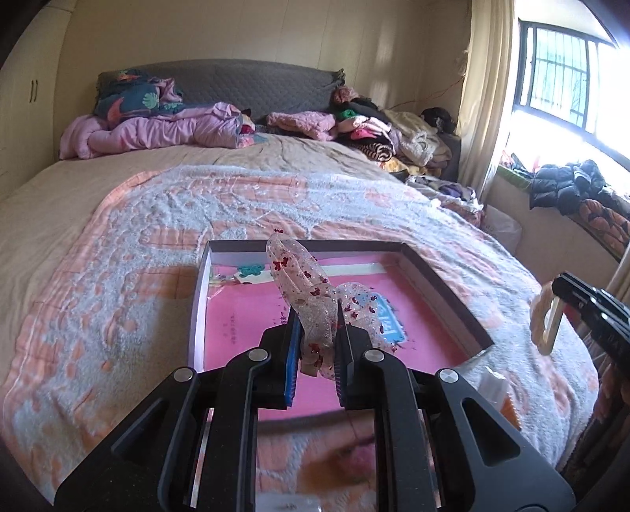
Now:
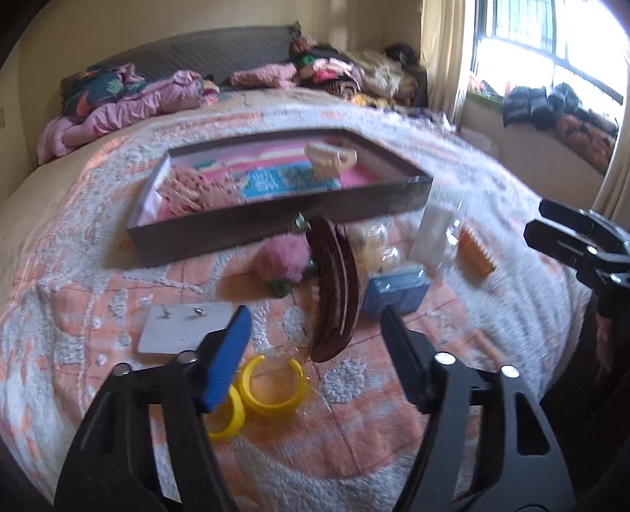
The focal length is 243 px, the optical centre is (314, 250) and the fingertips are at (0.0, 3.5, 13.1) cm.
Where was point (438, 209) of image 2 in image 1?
[493, 377]
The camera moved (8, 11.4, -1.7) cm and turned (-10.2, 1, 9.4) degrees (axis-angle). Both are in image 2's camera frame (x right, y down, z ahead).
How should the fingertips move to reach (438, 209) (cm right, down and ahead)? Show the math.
Match in image 1: (493, 377)
Lens distortion: too large to triangulate
Depth by eye ~ 22.0 cm
Right of the camera ~ 12.5 cm
Down from the camera ~ -4.2 cm
Offset = (right, down, depth) - fingertips = (12.5, -4.2, 22.0) - (0.0, 3.5, 13.1) = (12.5, -7.7, 8.9) cm
If I closed now, would that point be between the fingertips? no
